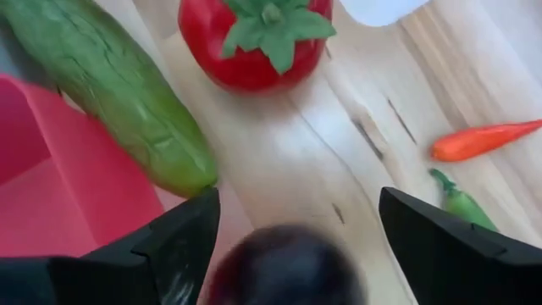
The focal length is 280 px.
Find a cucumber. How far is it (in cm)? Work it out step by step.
Position in the image: (96, 63)
Edge pixels: (85, 111), (147, 54)
Apparent size = sqrt((147 - 85)^2 + (111 - 54)^2) = 84 px
True size: about 4.0 cm
Depth = focal length * true size / apparent size = 280 * 4.0 / 84 = 13.3 cm
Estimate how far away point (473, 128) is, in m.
0.144
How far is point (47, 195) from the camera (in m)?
0.161
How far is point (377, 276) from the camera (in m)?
0.146
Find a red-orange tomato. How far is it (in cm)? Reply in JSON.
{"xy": [243, 73], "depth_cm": 11.0}
